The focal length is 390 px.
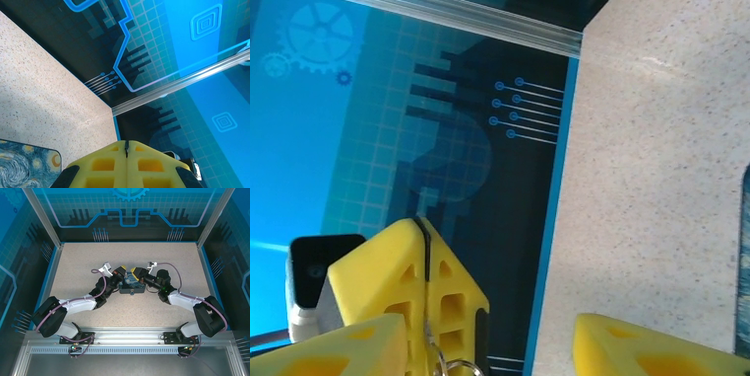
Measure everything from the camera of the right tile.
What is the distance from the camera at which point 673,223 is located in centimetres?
38.0

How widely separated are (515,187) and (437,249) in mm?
640

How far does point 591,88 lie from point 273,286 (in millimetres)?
642

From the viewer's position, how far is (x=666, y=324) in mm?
362

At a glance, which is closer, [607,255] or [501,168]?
[607,255]

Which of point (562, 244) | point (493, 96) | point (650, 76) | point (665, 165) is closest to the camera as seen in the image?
point (665, 165)

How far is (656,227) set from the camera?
0.404m

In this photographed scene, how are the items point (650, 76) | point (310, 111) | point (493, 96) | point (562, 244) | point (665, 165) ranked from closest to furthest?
point (665, 165), point (650, 76), point (562, 244), point (310, 111), point (493, 96)

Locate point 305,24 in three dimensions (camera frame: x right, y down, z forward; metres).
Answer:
(-0.365, -0.307, 0.704)

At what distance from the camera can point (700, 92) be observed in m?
0.377

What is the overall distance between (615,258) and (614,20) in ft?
1.238

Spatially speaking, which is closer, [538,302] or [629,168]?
[629,168]

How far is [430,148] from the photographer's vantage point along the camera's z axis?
2.411ft

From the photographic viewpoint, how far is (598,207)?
0.542 m

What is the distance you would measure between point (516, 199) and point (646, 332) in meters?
0.684

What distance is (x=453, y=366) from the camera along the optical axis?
135 millimetres

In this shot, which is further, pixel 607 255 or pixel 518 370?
pixel 518 370

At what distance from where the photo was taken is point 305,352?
0.230ft

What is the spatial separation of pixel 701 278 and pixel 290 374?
33.8cm

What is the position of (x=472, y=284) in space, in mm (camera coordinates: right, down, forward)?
(-10, 35, 139)

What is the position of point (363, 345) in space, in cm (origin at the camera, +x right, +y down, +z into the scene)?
(-2.7, 3.0, 7.3)

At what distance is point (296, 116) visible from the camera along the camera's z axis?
686mm

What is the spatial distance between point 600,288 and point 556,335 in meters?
0.144
